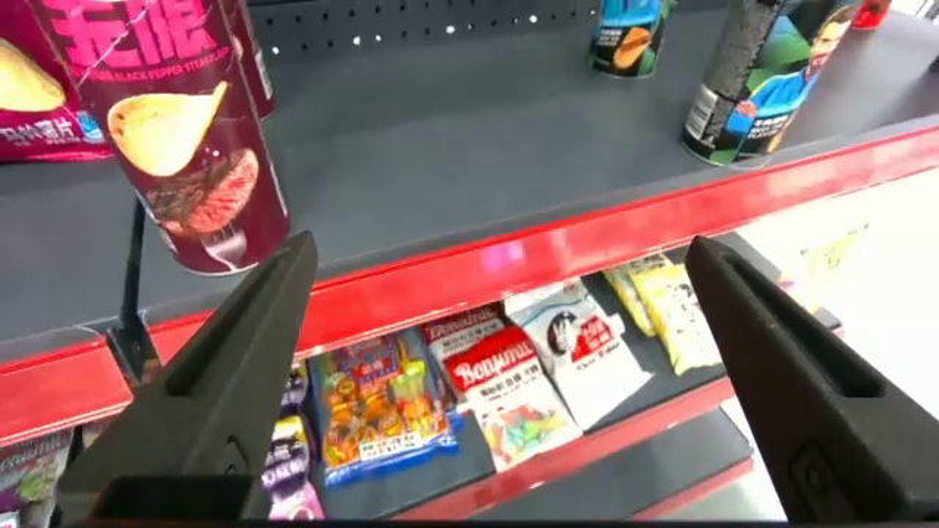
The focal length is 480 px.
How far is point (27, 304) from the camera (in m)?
0.235
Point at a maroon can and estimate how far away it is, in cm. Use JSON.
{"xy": [175, 132], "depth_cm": 19.1}
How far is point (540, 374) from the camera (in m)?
0.644
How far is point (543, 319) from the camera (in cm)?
69.5
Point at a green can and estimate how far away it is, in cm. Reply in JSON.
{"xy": [748, 88], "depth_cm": 30.8}
